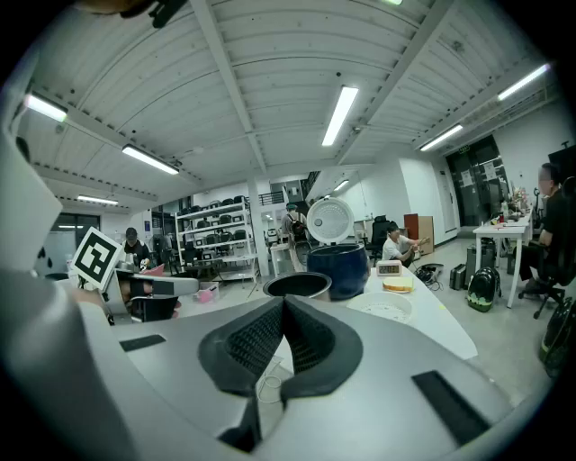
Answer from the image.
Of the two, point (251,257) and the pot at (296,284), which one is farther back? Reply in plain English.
Seen from the camera, of point (251,257) and the pot at (296,284) the further one is point (251,257).
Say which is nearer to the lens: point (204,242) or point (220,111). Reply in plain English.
Between point (220,111) and point (204,242), the nearer to the camera turns out to be point (220,111).
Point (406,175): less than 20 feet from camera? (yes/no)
Yes.
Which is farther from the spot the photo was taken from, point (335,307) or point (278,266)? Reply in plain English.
Depth comparison of point (335,307) and point (278,266): the farther is point (278,266).
